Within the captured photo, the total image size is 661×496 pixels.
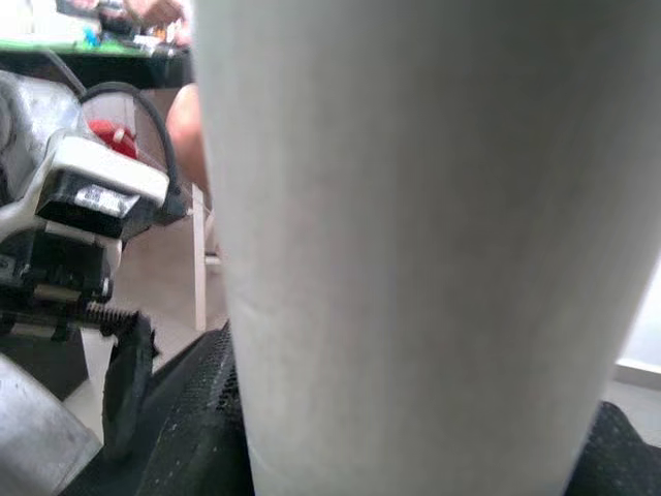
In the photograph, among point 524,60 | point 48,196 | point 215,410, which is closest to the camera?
point 524,60

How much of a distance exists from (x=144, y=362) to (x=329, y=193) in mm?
199

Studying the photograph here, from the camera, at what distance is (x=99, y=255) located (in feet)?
0.62

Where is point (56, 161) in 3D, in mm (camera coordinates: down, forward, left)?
(-29, 159, 105)

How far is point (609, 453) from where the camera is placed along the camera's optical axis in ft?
0.21

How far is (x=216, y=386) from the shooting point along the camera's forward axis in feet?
0.22

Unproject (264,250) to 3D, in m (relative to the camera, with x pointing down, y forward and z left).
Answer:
(0.001, 0.051, 0.008)

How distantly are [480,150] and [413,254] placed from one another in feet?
0.04

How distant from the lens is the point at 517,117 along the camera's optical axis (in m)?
0.04

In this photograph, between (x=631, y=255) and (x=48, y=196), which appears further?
(x=48, y=196)

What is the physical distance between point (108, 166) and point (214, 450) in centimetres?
14.5

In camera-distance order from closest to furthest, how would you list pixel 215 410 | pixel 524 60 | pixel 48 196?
pixel 524 60 < pixel 215 410 < pixel 48 196

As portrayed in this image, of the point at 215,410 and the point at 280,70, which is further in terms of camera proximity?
the point at 215,410

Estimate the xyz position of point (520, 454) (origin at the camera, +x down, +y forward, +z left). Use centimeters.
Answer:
(2.9, 5.6, -2.6)

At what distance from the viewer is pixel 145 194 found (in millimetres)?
176

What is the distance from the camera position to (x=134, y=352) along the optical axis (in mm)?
206

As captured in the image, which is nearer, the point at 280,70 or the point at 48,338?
the point at 280,70

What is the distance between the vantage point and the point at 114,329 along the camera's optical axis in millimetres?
220

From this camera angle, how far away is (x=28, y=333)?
205mm

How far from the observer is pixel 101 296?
0.19m

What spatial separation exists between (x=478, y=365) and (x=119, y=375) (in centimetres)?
20.5
